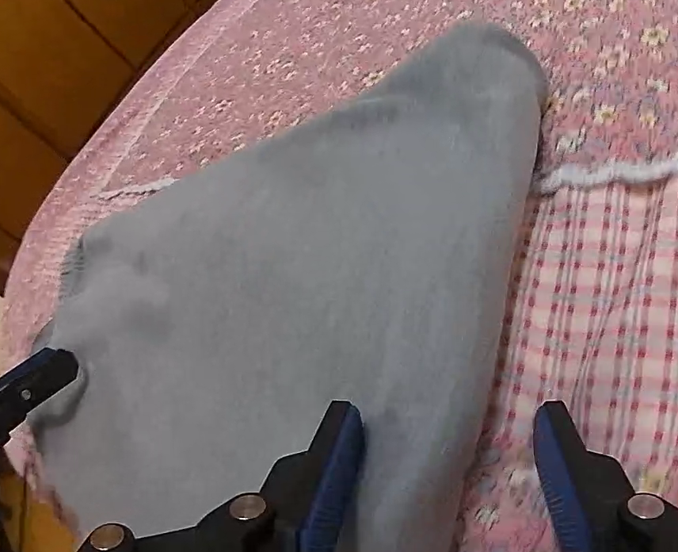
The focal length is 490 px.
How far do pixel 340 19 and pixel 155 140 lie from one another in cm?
16.6

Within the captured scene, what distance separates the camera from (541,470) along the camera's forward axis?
0.276 ft

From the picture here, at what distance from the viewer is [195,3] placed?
6.162 feet

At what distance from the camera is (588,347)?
0.325 ft

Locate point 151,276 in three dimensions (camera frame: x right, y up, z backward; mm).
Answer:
(-85, 0, -209)

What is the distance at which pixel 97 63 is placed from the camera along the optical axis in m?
1.618

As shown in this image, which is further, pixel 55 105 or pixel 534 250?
pixel 55 105

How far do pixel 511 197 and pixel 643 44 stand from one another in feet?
0.282

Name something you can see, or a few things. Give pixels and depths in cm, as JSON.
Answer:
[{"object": "pants", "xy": [307, 231], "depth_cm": 16.0}]

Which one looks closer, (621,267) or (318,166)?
(621,267)

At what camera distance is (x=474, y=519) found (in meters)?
0.094

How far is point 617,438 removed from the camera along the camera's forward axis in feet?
0.280

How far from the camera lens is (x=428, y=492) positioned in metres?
0.095

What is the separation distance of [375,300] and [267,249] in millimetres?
53

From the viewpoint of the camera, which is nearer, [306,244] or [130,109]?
[306,244]

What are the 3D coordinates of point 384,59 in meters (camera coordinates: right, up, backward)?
(0.018, 0.101, -0.215)

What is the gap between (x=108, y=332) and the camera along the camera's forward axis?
0.217m

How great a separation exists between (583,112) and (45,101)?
6.283 feet
